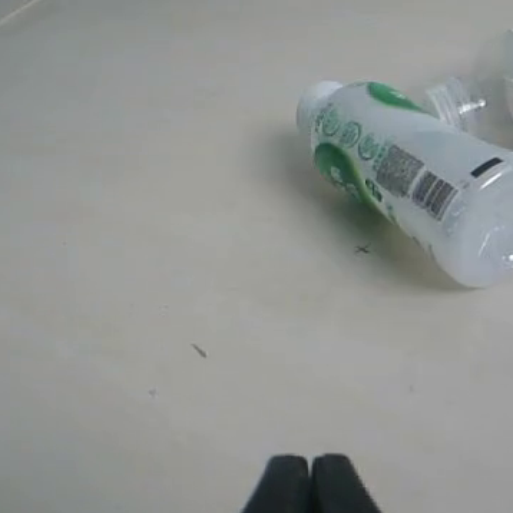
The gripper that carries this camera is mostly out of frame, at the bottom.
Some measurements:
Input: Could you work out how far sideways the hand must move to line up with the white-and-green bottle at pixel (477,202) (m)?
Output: Right: 0.077 m
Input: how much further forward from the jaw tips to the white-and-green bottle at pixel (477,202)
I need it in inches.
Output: Approximately 8.1 in
